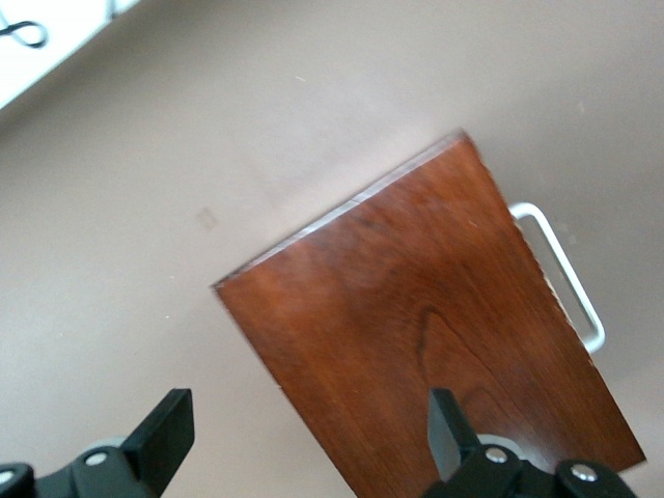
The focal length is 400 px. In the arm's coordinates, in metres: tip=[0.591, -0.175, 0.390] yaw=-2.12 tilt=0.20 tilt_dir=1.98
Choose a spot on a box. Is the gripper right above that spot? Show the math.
Box: at (416, 341)
Going straight down, the gripper lands at: (348, 270)
Gap right in the image ≈ 0.059 m
Gap up in the image ≈ -0.065 m
Image right, in the arm's axes = (cos(yaw), sin(yaw)) = (cos(-2.12), sin(-2.12)) = (-0.522, -0.853)
Image up, in the arm's axes = (-sin(yaw), cos(yaw)) = (0.853, -0.522)
Move = gap right * image right + gap up * image up = 0.059 * (-0.522, -0.853) + (-0.065) * (0.853, -0.522) = (-0.086, -0.016) m
Target = tip + move = (0.591, -0.175) + (-0.086, -0.016) = (0.505, -0.191) m
Length of the move = sqrt((-0.086)^2 + (-0.016)^2) = 0.087 m
Lined up (within 0.02 m)? 0.087 >= 0.02, so no
